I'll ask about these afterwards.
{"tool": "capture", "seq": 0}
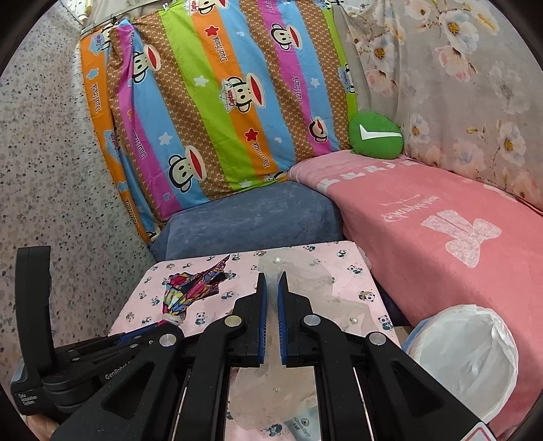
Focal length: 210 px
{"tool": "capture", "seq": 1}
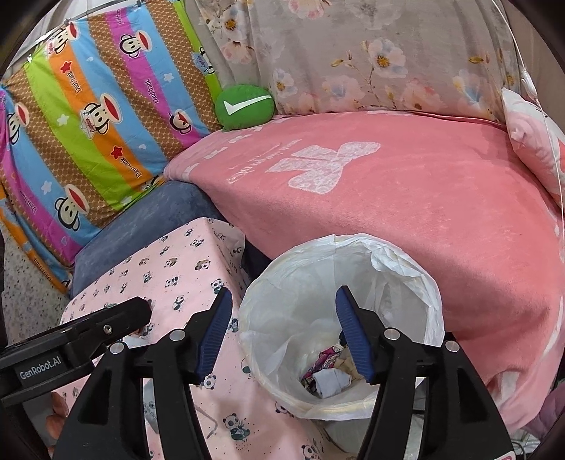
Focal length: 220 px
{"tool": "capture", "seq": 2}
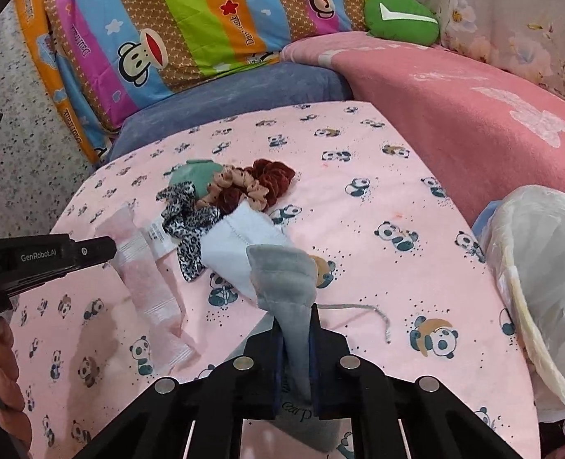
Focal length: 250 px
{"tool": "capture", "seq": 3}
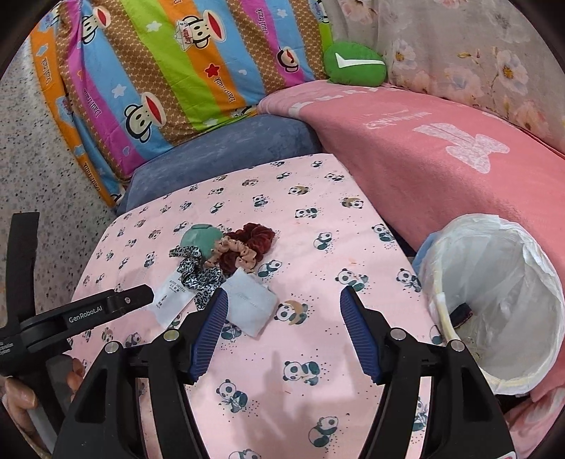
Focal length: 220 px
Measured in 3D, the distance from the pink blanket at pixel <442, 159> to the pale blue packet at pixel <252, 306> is 41 cm.
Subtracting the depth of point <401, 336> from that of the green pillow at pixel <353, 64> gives 78 cm.
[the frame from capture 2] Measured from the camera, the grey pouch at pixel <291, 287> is 10 cm away.
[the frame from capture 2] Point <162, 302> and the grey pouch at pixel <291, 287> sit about 12 cm from each other.
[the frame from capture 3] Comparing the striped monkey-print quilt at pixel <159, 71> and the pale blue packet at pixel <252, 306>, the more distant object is the striped monkey-print quilt.
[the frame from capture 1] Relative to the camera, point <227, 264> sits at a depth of 46 cm.
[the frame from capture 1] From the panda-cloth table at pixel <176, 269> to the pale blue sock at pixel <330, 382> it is 38 cm.
